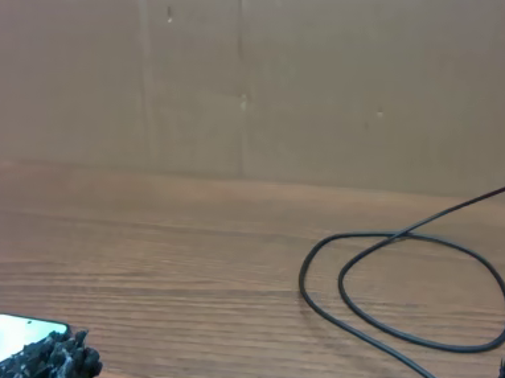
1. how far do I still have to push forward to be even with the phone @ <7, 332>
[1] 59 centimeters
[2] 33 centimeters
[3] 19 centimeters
3
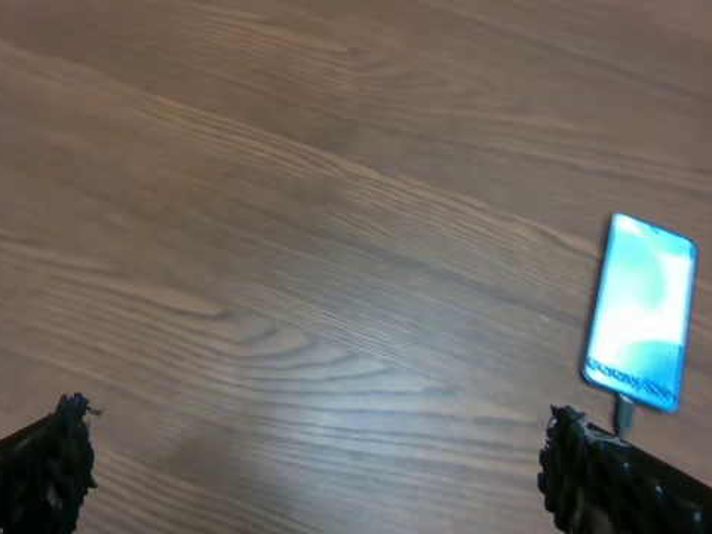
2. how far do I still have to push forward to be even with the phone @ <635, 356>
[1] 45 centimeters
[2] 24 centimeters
2
